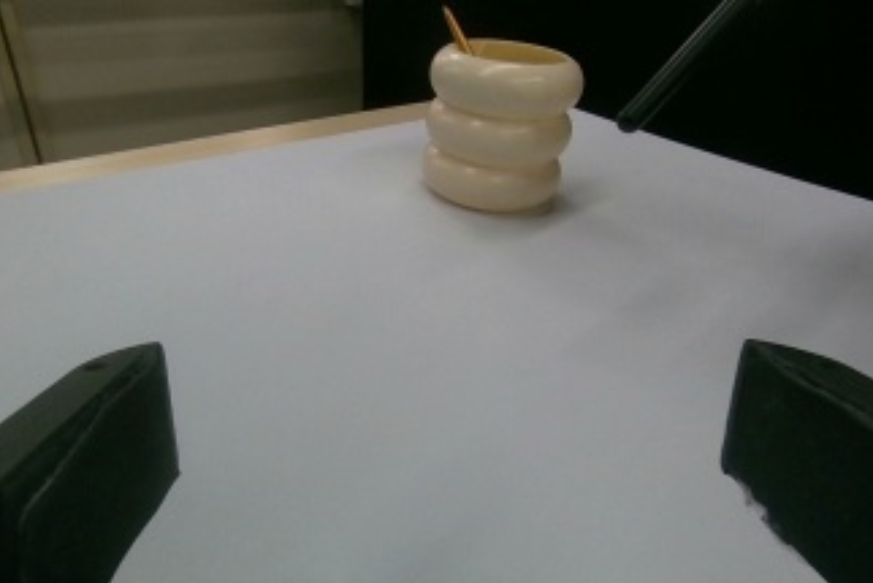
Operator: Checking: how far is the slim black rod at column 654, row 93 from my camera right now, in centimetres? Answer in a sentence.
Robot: Seen from the camera, the slim black rod at column 654, row 93 lies at a depth of 26.3 centimetres.
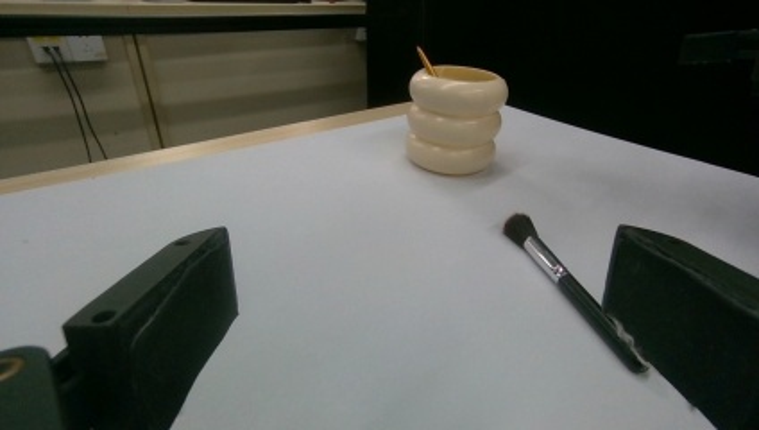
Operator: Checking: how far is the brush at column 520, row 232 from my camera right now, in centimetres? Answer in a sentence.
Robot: Seen from the camera, the brush at column 520, row 232 lies at a depth of 31.4 centimetres.
